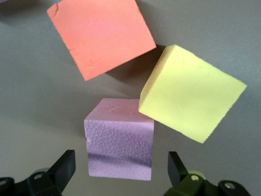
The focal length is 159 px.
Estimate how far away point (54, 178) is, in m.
0.113
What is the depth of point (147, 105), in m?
0.131
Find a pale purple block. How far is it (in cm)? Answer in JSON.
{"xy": [121, 138], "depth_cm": 13.6}
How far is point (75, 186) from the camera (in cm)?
24.0
